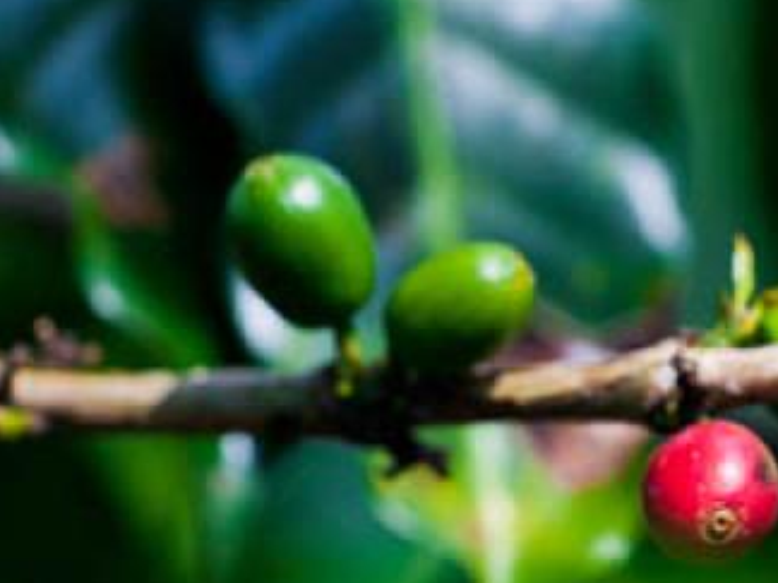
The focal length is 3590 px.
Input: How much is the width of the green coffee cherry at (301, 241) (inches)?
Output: 0.5in
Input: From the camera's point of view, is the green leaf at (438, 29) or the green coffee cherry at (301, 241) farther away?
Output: the green leaf
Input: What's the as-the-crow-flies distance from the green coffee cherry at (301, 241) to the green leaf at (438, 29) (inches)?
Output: 4.4in
